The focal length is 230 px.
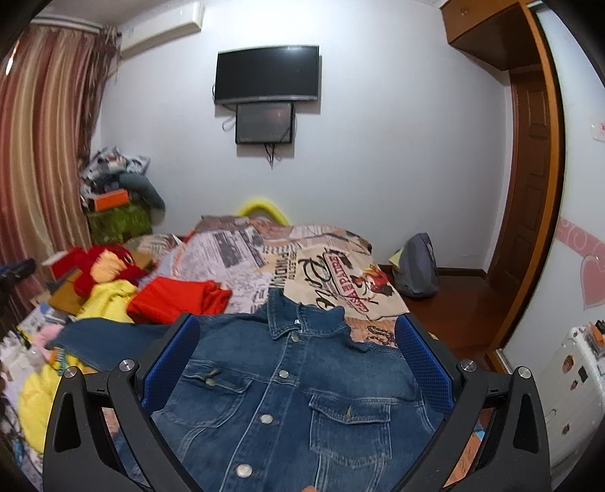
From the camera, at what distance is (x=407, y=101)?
4.200 ft

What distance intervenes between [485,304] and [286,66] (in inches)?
90.68

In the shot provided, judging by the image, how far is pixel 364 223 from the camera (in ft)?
5.522

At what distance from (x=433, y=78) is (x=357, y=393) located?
2003 mm

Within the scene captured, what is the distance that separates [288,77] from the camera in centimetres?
122.7

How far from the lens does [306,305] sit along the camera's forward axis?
1.705ft

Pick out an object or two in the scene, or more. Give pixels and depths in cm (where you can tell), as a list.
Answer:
- newspaper-print bedspread (234, 257): 80.5 cm
- bag (416, 264): 150.9 cm
- yellow garment (105, 299): 48.7 cm
- blue denim jacket (287, 386): 33.2 cm
- red garment (177, 299): 52.8 cm
- wooden door (530, 170)

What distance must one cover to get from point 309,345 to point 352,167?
138.7 centimetres

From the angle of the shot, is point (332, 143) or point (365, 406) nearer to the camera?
point (365, 406)

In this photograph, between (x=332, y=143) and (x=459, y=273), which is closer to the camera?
(x=332, y=143)

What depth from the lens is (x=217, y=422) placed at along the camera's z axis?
0.245 metres

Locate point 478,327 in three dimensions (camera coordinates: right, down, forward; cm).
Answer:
(124.3, 50.9, 114.7)

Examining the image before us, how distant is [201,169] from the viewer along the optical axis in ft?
5.246

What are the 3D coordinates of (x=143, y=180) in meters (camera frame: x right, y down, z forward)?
(-1.156, -0.548, 1.460)

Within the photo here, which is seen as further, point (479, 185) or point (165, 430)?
point (479, 185)

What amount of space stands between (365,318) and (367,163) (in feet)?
4.169

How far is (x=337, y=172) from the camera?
1.548 meters

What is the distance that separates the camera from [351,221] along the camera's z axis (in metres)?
1.685
